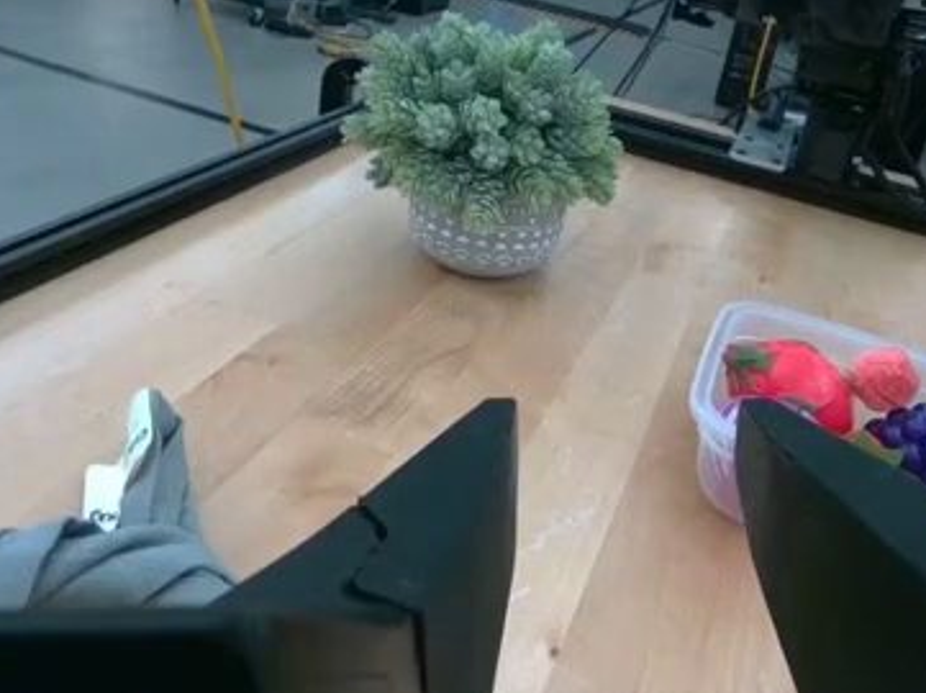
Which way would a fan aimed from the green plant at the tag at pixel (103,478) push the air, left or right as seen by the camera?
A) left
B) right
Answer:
A) left
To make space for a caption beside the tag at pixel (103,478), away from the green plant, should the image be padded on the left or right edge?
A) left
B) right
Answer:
A) left
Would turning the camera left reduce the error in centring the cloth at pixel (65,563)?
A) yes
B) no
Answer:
A) yes
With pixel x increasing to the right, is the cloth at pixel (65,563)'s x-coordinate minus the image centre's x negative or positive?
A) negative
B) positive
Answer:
A) negative
